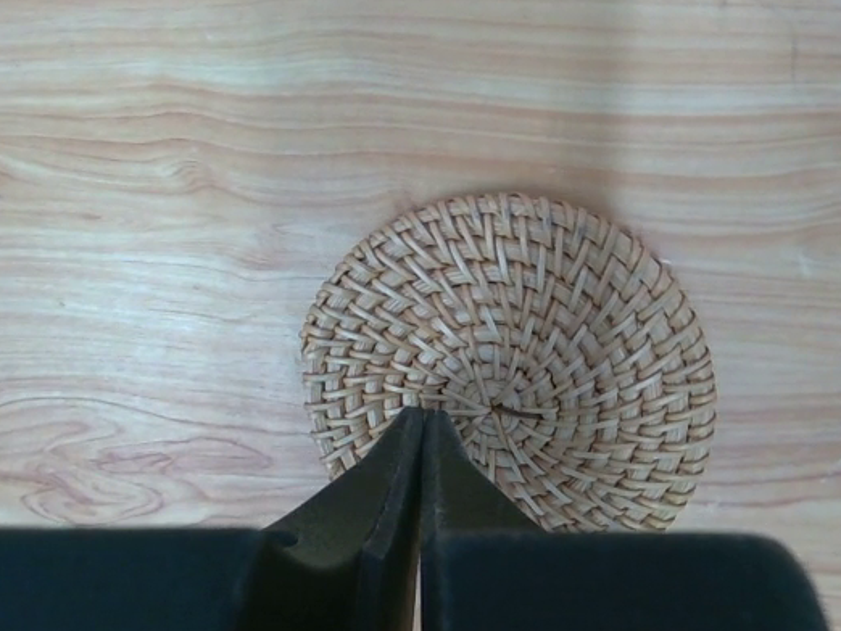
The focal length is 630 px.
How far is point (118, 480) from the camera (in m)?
0.174
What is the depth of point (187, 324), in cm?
16.0
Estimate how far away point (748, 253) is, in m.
0.133
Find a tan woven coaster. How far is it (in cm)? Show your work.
Position in the image: (514, 314)
Edges: (313, 306), (712, 404)
Span in the image = sqrt((712 - 313)**2 + (404 - 306)**2) = 411 px
Real span ~ 9.4 cm
Distance from the camera = focal length * real span / span in the image = 630 * 9.4 / 411 = 14.4 cm
